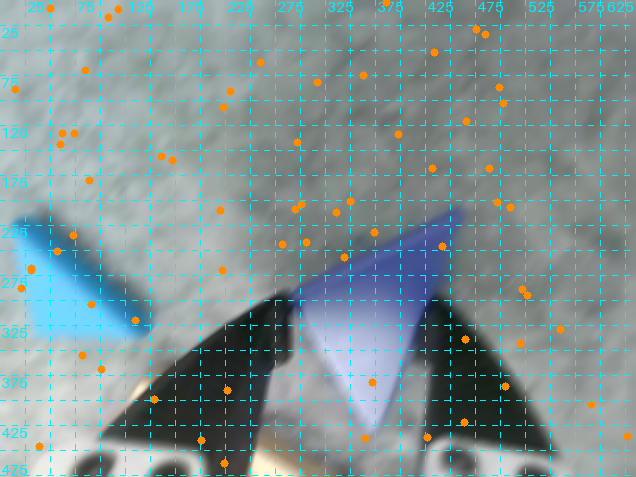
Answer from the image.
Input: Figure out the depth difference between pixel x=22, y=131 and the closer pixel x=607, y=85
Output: 0.028 metres.
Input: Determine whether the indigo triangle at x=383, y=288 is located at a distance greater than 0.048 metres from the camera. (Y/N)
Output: Y.
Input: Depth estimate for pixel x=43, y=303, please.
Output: 0.128 metres.
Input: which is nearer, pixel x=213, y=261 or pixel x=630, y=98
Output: Pixel x=630, y=98.
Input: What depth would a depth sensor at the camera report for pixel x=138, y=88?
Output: 0.116 metres.
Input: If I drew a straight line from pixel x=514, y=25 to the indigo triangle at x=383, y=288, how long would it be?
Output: 0.065 metres.
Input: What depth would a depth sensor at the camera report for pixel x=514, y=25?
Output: 0.098 metres.
